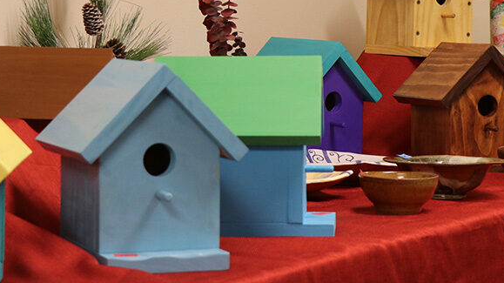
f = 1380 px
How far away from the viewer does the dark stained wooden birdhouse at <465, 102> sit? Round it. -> 2.3 meters.
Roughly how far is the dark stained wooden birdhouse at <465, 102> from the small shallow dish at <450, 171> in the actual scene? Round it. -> 0.3 meters.
